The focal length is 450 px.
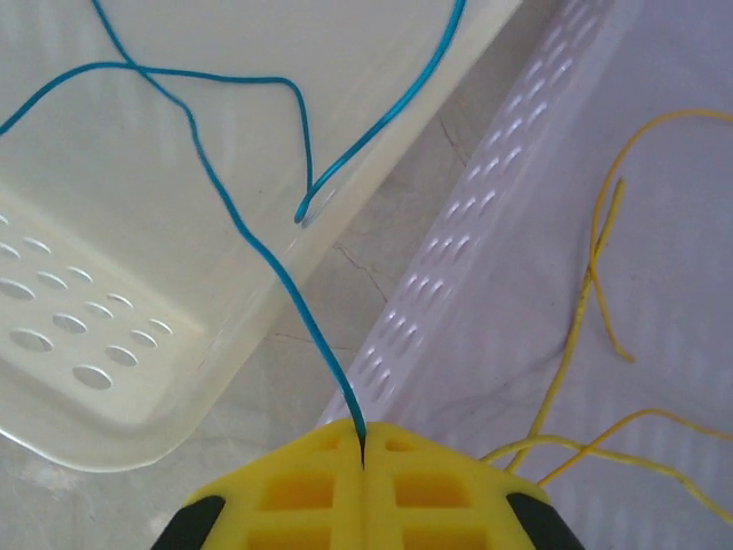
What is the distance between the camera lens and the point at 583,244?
0.187 metres

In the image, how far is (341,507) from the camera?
6.1 centimetres

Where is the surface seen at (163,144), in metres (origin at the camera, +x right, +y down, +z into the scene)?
(-0.070, -0.047, 0.159)

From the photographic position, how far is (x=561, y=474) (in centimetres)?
19.5

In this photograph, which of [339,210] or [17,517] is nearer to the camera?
[339,210]

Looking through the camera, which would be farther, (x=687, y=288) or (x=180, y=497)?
(x=687, y=288)

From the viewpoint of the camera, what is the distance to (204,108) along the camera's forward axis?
15.9 centimetres

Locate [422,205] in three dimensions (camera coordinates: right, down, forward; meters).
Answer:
(0.024, -0.028, 0.177)

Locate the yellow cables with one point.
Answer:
[589, 275]

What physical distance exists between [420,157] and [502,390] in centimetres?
10.1

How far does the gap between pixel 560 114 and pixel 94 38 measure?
0.175 metres

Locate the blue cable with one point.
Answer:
(245, 235)

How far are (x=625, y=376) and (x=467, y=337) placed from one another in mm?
77

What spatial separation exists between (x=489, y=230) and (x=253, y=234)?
0.092m

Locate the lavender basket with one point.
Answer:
[458,285]

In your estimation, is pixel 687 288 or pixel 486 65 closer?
pixel 486 65

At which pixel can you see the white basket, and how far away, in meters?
[103,345], 0.115 meters

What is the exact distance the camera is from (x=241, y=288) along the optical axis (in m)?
0.167

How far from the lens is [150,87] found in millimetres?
156

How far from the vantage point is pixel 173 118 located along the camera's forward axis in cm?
15.8

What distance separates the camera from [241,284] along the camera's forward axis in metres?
0.167
